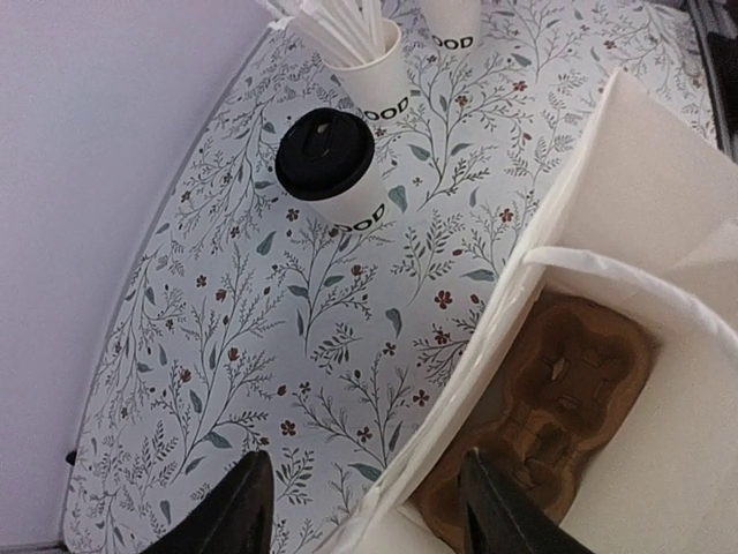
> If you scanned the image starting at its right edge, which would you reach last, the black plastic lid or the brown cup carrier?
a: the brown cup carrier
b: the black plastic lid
b
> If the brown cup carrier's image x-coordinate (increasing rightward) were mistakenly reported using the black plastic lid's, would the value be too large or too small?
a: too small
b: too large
a
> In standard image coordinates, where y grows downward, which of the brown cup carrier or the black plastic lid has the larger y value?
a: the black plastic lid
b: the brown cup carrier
b
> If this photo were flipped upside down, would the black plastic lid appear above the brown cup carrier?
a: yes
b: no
b
